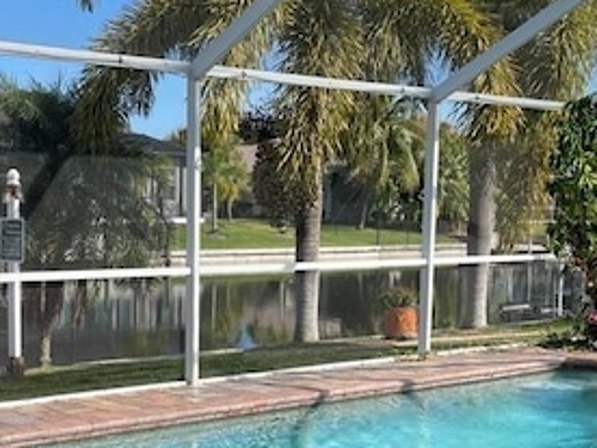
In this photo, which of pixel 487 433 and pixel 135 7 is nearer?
pixel 487 433

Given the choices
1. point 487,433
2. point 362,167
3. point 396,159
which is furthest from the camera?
point 396,159

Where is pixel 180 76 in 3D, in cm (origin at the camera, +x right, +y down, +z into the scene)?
(-110, -134, 906)

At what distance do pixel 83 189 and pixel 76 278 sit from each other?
3.00ft

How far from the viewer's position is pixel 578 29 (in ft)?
42.4

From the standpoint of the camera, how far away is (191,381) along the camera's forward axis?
8.76 m

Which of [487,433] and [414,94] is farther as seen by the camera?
[414,94]

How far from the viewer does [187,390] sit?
852 centimetres

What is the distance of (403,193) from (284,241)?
9.46 metres

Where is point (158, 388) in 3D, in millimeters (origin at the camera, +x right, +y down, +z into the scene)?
(-1256, 1478, 8541)

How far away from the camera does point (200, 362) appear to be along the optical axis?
9.84 m

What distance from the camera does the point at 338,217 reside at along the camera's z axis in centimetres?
2036

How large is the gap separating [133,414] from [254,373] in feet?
7.38

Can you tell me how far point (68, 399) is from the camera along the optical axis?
26.2 ft

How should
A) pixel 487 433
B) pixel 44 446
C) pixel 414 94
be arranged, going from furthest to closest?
pixel 414 94, pixel 487 433, pixel 44 446

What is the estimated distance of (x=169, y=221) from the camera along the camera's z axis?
29.9 feet

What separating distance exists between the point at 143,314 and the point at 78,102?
80.9 inches

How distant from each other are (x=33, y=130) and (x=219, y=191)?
103ft

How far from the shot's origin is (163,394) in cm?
828

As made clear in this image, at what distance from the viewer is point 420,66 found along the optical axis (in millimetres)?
12308

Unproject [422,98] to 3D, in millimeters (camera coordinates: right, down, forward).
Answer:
(1271, -1277, 10422)

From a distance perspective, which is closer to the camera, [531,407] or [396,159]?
[531,407]

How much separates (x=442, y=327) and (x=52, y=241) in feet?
24.5
